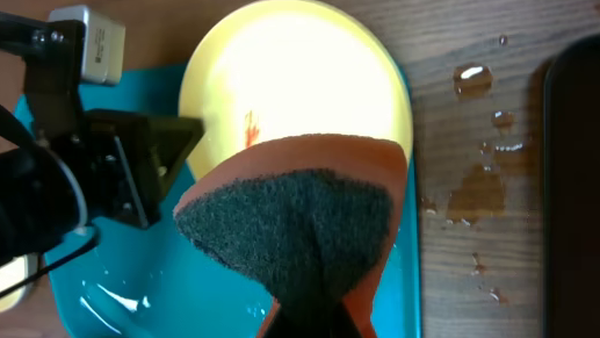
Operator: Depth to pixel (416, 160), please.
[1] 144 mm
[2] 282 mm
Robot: [2] 282 mm
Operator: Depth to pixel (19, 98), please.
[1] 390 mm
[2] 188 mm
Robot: [1] 390 mm
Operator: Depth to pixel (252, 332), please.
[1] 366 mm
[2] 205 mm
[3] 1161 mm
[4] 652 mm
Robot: [1] 366 mm
